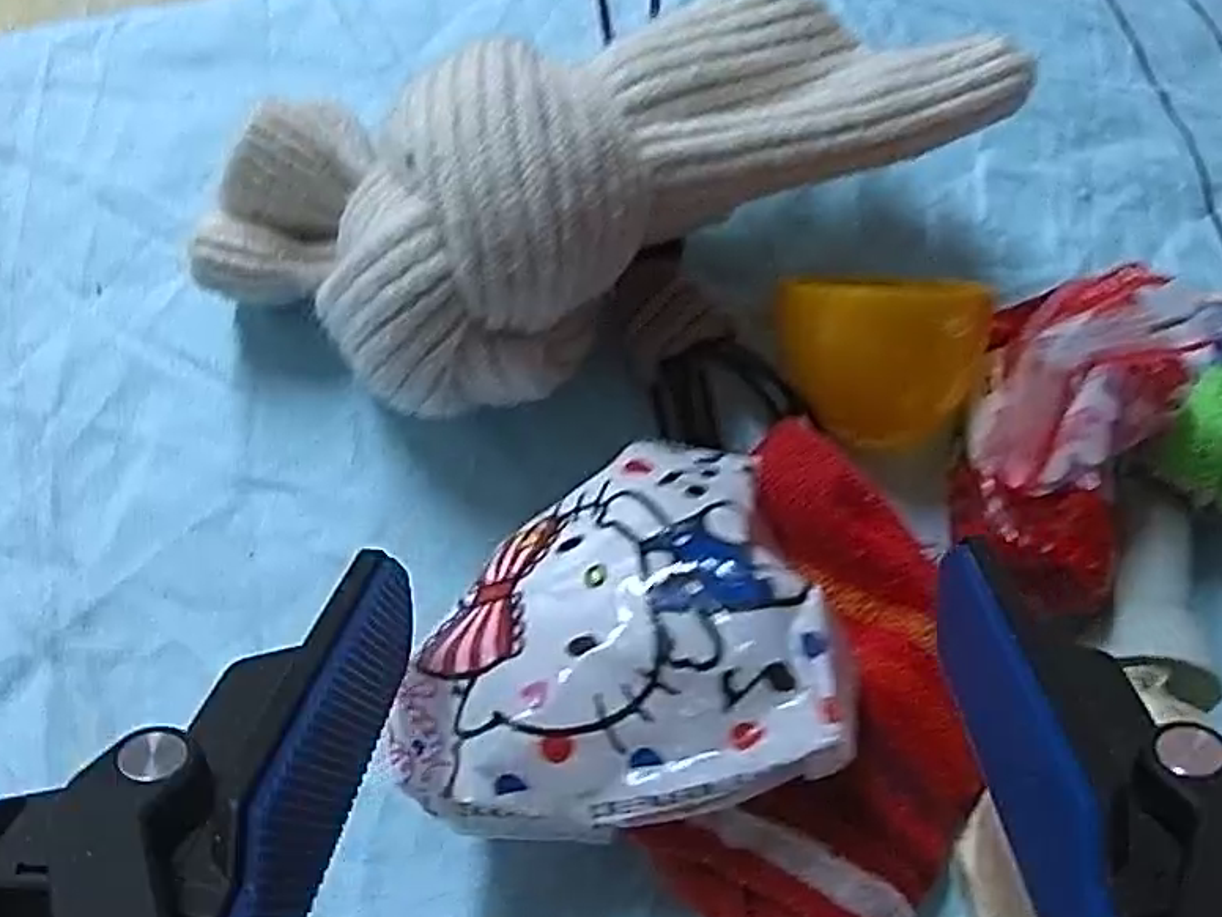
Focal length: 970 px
**Question:** If someone at the camera is told to take the leftmost of the two, which do they pick, the yellow cup or the cartoon-printed wrapper?
**Answer:** the cartoon-printed wrapper

**Question:** After the yellow cup and the cartoon-printed wrapper trade places, the yellow cup ends up on which side of where it started in the image, left or right?
**Answer:** left

**Question:** Starting at the camera, which would the arm touch after the longer straight move, the cartoon-printed wrapper or the yellow cup?
**Answer:** the yellow cup

